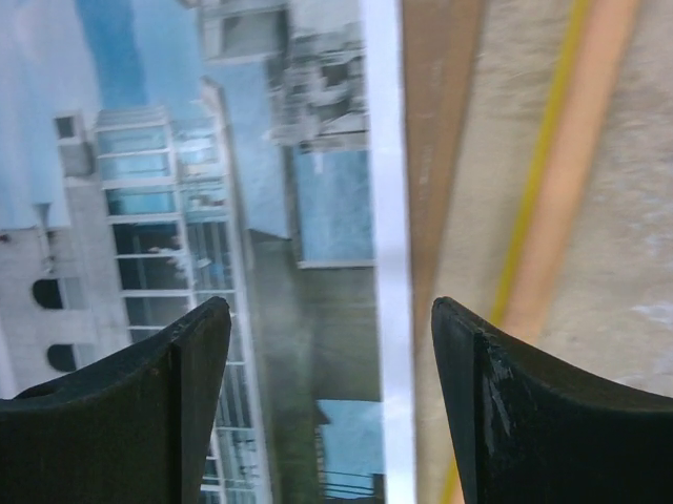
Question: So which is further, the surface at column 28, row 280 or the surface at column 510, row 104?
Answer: the surface at column 28, row 280

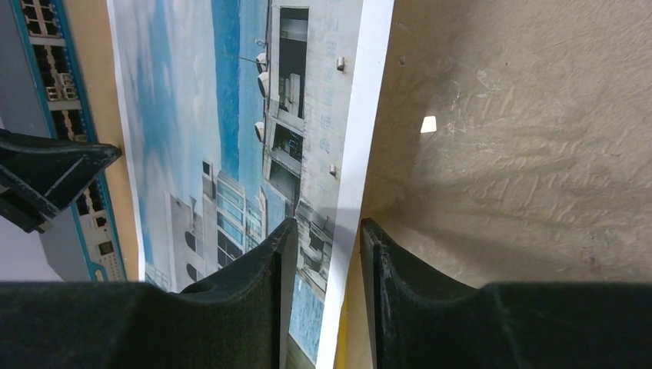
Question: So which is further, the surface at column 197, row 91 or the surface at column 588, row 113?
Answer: the surface at column 197, row 91

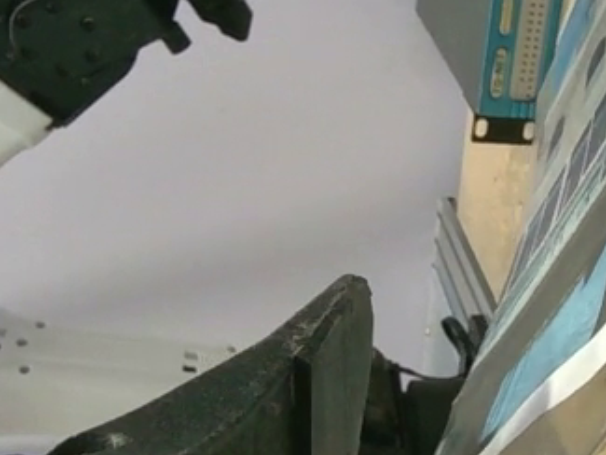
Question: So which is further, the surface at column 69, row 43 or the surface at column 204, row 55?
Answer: the surface at column 204, row 55

